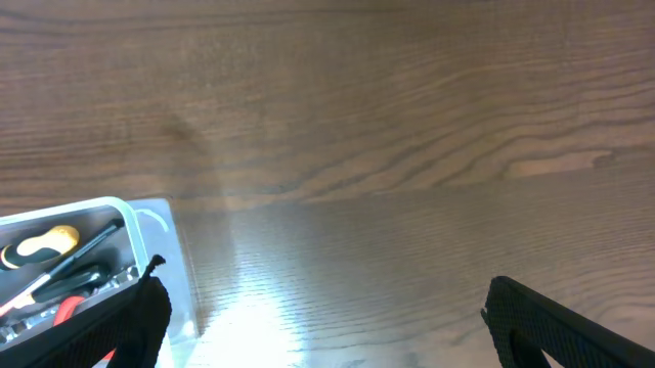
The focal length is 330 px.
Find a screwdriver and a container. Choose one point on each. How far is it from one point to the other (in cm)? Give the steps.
Screwdriver: pixel (35, 249), depth ≈ 31.4 cm
Container: pixel (146, 239), depth ≈ 35.0 cm
Offset in the image plane ≈ 8.8 cm
Depth offset = 35.0 - 31.4 = 3.6 cm
Straight-line distance = sqrt(offset in the image plane^2 + depth offset^2) = sqrt(8.8^2 + 3.6^2) = 9.5 cm
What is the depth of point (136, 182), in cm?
34.6
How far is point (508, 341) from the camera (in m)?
0.084
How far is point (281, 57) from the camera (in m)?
0.345
